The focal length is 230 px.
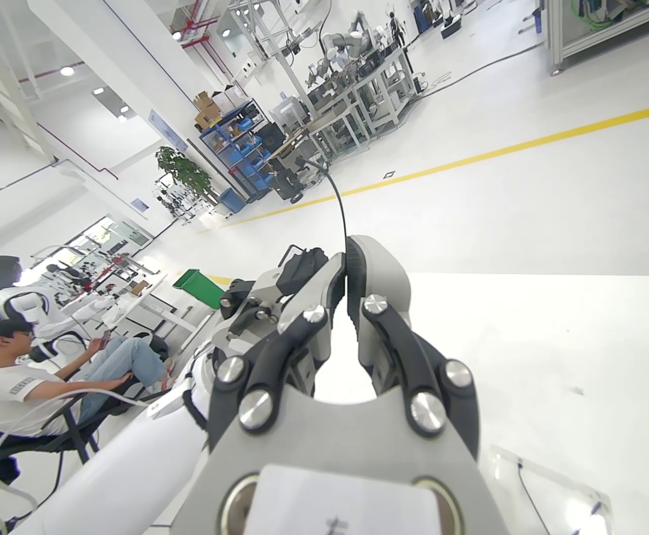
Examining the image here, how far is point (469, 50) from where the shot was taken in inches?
167.27

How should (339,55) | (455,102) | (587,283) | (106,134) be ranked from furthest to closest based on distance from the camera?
1. (106,134)
2. (339,55)
3. (455,102)
4. (587,283)

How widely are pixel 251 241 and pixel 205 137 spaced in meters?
3.128

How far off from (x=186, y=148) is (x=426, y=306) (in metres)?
6.387

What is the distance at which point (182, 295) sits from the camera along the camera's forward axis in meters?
3.515

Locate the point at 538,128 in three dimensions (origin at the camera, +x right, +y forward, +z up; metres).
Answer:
(1.504, 1.749, 0.938)

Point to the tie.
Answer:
(340, 202)

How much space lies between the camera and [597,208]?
111.1 centimetres

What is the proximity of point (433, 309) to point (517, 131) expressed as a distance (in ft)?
7.151

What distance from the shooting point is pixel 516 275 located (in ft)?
1.366

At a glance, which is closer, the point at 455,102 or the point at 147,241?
the point at 455,102

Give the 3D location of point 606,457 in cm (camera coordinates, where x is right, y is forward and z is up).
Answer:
(28.1, 23.8, -22.2)

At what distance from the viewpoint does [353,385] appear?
0.435 metres

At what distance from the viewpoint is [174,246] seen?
5935 millimetres

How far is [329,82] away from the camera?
3.752m

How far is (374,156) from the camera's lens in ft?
10.626

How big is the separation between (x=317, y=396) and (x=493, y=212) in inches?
59.08

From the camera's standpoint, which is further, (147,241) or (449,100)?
(147,241)
